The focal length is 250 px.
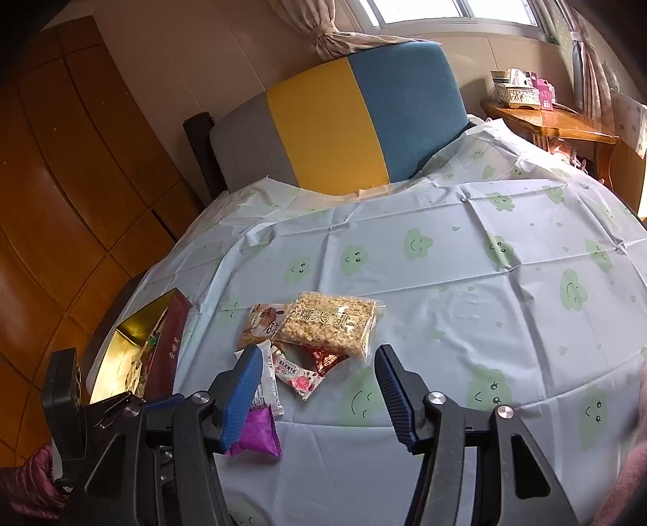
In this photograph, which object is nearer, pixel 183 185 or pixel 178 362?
pixel 178 362

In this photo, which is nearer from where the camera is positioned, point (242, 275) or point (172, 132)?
point (242, 275)

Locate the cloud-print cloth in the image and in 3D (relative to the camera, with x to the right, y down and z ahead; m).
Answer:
[464,258], at (0.194, -0.032, 0.287)

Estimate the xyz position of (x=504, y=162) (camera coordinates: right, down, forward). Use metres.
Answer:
(0.478, -0.309, 0.448)

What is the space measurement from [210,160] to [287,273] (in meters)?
1.093

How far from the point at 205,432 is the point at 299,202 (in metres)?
0.881

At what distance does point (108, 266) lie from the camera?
911mm

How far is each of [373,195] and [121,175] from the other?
52.84 inches

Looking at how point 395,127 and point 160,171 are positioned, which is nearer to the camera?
point 395,127

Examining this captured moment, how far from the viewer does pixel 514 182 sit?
0.339 m

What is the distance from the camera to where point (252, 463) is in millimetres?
204

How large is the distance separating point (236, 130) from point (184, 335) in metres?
0.958

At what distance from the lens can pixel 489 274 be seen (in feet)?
0.837

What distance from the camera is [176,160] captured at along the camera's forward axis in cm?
132.7

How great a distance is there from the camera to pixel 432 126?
71.0 cm

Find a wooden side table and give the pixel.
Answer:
(550,120)

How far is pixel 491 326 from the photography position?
21.4 centimetres

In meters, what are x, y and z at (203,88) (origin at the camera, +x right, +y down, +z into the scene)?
(-0.639, -1.084, 0.964)

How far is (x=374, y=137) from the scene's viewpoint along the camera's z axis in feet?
2.642
